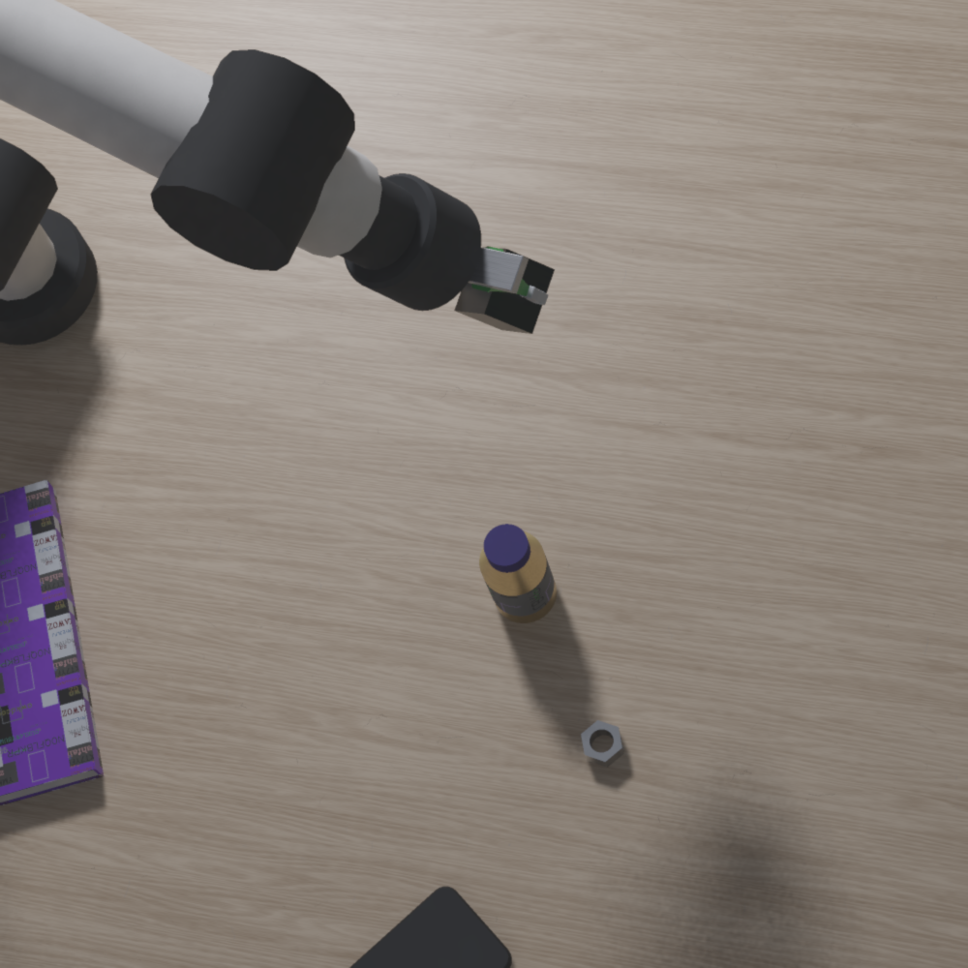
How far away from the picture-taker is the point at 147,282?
67.41 inches

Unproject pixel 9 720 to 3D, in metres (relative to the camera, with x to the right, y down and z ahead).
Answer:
(-0.333, 0.166, 1.562)

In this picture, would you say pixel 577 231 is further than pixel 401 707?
Yes

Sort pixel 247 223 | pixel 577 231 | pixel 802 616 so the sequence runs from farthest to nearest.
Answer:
pixel 577 231 → pixel 802 616 → pixel 247 223

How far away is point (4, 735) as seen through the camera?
155.8 centimetres

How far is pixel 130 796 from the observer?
5.071 feet

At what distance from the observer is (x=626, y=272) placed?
64.90 inches

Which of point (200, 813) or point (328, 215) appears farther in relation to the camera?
point (200, 813)

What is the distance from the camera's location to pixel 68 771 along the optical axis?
154.0 cm

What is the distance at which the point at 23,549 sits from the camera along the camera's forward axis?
1.614 meters

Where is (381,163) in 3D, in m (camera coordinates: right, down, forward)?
(-0.079, -0.248, 1.721)

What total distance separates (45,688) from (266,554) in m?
0.182

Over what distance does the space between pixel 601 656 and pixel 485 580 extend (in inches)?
3.98

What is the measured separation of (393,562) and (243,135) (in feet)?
1.608

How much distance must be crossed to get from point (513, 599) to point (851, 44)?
0.523 m

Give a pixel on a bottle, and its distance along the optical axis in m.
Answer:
[517,574], 1.484 m

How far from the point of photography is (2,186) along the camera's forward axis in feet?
5.231

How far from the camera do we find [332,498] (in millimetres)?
1613
